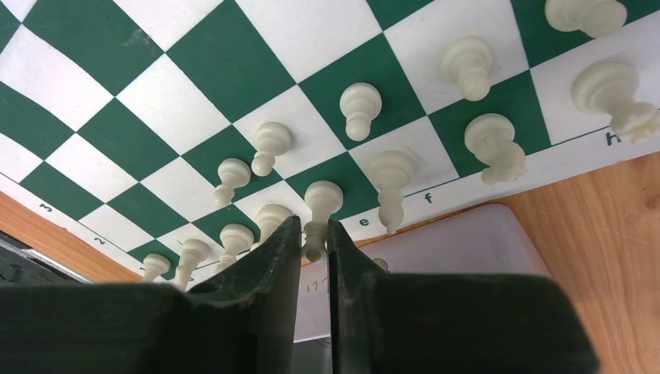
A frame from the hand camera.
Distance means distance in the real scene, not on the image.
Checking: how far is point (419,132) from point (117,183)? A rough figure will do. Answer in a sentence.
A string stretched from point (419,132) to point (117,183) would measure 0.16 m.
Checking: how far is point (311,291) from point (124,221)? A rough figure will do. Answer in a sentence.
A string stretched from point (311,291) to point (124,221) would measure 0.13 m.
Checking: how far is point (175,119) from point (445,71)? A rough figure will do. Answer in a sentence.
A string stretched from point (175,119) to point (445,71) would measure 0.11 m.
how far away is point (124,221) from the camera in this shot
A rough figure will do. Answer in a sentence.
From where the picture was taken, point (124,221) is about 0.21 m away.
